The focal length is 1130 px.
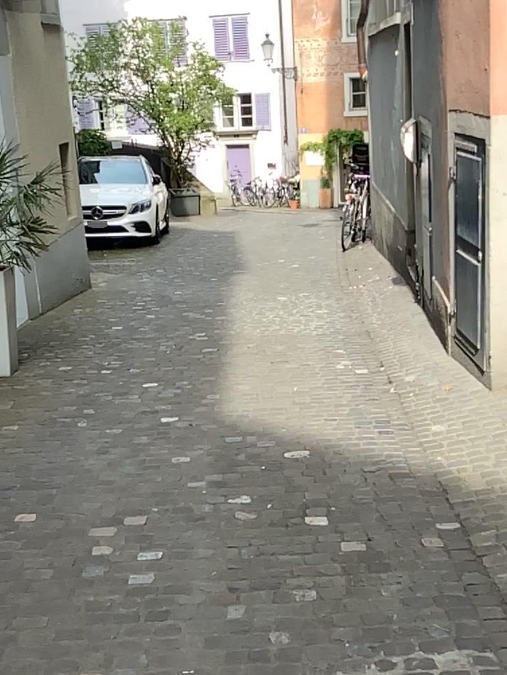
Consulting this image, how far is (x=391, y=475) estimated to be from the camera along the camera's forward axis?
4.87 meters

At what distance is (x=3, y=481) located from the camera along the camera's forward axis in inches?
197

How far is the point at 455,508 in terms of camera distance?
14.5 ft

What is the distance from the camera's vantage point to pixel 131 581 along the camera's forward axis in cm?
387

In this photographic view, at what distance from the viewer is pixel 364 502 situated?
4560 millimetres
